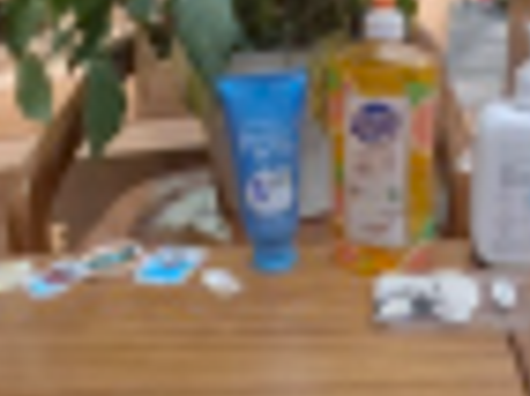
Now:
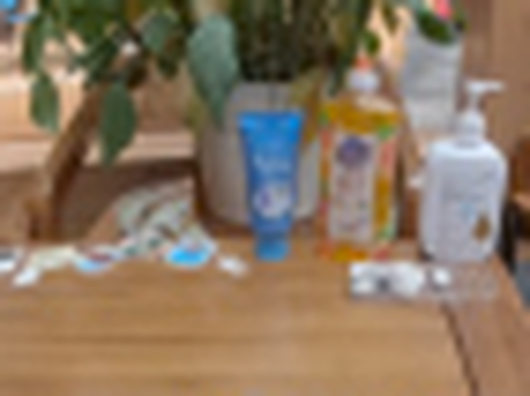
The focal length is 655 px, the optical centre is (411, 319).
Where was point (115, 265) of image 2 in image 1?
[73, 285]
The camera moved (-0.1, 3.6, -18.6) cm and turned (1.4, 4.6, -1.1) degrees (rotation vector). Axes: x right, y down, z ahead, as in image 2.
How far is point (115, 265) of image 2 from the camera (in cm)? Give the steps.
Match in image 1: (73, 285)
Lens distortion: too large to triangulate
Depth by eye ≈ 66.6 cm
